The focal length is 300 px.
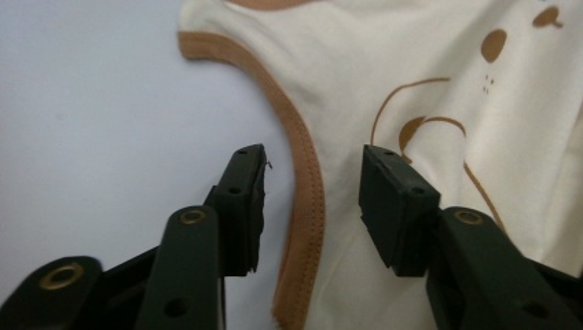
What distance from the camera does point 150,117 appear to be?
5.48 inches

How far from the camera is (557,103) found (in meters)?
0.121

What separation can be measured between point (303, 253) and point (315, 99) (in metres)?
0.065

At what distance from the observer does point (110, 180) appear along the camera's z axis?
131mm

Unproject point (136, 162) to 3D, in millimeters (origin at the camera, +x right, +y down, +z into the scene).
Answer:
(-69, -1, 133)

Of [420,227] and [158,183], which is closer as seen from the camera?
[420,227]

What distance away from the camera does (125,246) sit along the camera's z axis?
0.398 feet

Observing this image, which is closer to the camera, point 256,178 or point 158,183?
point 256,178

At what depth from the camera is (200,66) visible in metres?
0.145

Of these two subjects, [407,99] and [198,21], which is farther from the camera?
[198,21]

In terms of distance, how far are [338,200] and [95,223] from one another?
0.336 ft

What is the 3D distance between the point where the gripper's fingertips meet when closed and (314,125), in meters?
0.026

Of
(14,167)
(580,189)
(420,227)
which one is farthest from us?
(14,167)

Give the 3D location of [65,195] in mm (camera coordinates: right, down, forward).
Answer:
(-100, 14, 131)

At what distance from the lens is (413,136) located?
120mm

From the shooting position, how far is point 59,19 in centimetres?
16.4

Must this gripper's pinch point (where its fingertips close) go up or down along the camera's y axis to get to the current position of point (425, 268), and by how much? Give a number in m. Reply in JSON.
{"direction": "down", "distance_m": 0.020}

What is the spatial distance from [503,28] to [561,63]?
2.8 cm

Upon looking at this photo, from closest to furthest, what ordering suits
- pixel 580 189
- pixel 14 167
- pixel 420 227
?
pixel 420 227 → pixel 580 189 → pixel 14 167

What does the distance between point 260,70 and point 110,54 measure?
0.085m

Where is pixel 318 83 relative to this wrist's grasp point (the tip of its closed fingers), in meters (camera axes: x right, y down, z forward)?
(0.002, -0.043, 0.017)

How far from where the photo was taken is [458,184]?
4.31 inches

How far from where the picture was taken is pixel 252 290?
0.112 m

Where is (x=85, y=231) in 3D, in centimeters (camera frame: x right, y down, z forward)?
(-8.7, 2.8, 12.5)

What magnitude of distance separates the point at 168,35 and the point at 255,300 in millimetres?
135

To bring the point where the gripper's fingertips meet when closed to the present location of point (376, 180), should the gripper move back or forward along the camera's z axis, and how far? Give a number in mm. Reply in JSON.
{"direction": "back", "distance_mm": 23}

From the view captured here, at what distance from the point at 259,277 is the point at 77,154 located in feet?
0.333
